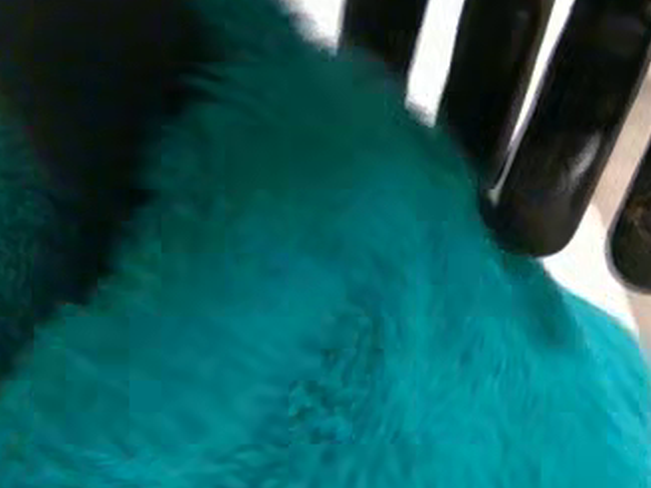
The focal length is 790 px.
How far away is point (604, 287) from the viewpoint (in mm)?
716

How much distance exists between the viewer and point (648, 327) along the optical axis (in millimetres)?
740

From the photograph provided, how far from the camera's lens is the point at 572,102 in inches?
4.82

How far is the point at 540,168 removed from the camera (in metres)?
0.121
